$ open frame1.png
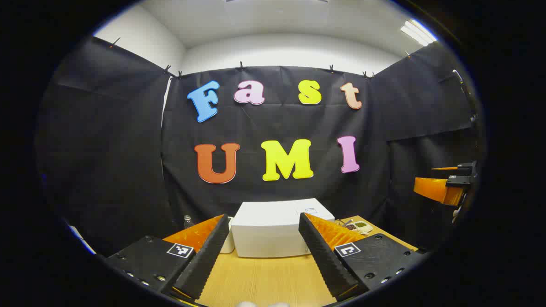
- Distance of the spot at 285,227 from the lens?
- 467 mm.
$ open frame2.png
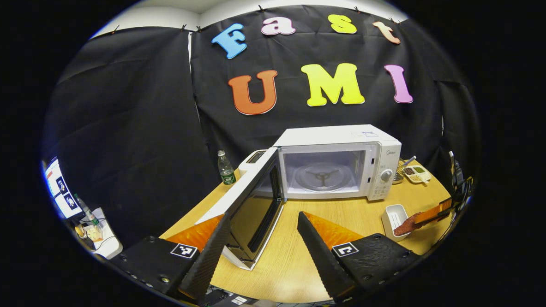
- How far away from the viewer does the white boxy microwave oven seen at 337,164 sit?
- 603 mm.
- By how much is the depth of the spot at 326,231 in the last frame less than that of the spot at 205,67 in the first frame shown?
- 945 mm.
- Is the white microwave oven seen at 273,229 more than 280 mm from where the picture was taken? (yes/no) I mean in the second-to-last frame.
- Yes.
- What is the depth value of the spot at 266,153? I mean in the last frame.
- 394 mm.
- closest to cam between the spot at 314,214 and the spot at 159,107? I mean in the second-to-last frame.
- The spot at 314,214.
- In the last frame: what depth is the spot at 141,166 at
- 547 mm.
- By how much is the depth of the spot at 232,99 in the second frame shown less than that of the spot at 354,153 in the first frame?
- 147 mm.
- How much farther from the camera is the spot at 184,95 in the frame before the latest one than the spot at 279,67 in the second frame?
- 170 mm.
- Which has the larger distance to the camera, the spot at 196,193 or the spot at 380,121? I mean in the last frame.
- The spot at 196,193.
